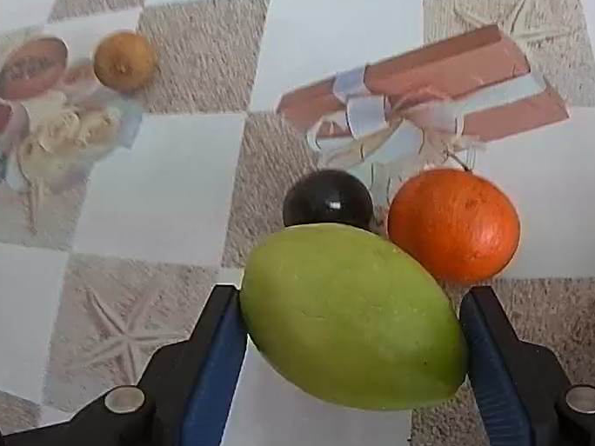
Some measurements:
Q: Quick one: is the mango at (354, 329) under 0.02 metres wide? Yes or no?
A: no
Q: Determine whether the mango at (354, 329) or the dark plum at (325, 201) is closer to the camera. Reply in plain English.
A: Between the mango at (354, 329) and the dark plum at (325, 201), the lens is nearest to the mango.
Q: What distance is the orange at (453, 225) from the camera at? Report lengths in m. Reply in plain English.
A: The orange at (453, 225) is at a depth of 0.136 metres.
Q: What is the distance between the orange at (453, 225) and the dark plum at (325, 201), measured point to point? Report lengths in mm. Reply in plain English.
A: From the orange at (453, 225) to the dark plum at (325, 201) it is 39 millimetres.
